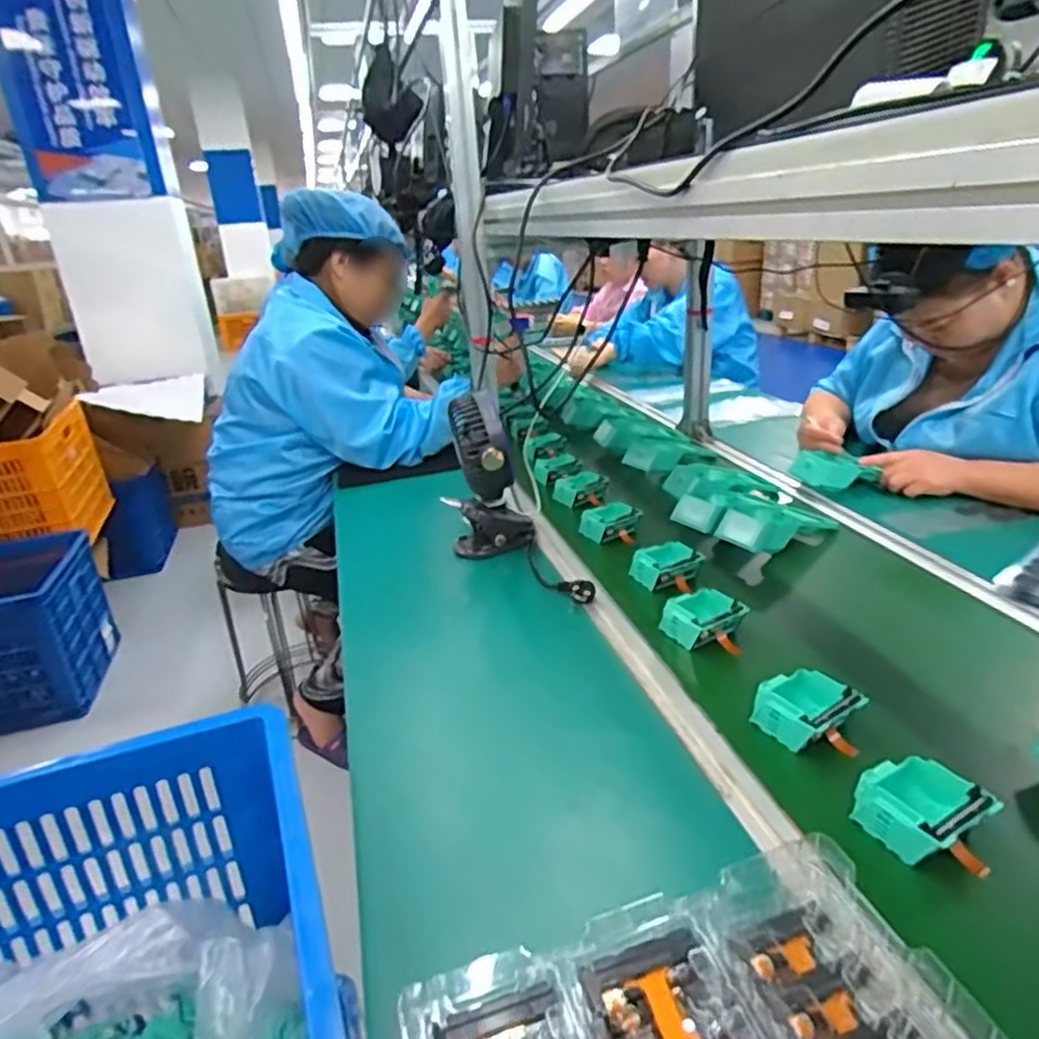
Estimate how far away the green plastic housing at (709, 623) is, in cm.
81.0
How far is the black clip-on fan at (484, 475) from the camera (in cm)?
101.5
